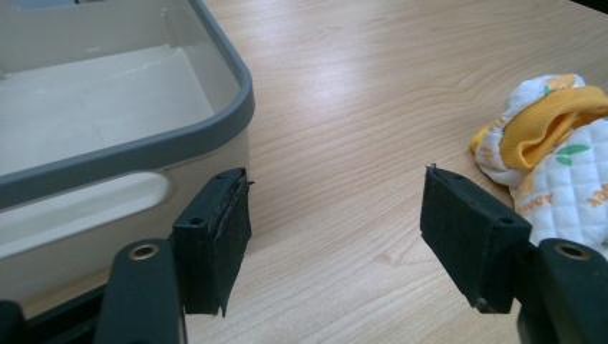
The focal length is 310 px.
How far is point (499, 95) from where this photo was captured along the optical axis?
311mm

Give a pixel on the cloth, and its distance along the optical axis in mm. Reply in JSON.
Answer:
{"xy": [551, 165], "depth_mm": 188}

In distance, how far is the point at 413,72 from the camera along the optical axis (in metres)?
0.332

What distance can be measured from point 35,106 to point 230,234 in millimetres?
299

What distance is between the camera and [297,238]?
0.200 metres

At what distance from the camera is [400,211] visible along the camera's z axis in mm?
216

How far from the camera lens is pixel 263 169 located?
23.7 centimetres

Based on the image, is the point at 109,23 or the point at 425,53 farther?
the point at 425,53

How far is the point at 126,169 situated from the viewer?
0.126 meters

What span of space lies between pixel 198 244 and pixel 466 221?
0.213 feet

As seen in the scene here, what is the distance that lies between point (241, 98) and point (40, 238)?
11.0cm

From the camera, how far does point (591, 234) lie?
16.4 cm

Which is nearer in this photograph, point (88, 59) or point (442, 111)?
point (442, 111)

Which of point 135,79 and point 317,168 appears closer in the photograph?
point 317,168

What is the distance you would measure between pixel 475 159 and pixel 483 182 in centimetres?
2.4

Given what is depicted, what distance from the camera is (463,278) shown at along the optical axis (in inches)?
3.08

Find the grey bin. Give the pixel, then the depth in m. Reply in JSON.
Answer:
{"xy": [144, 151], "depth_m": 0.124}

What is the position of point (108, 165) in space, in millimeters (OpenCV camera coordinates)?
(-77, -3, 121)

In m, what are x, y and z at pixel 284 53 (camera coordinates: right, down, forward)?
(-0.022, -0.132, 0.347)
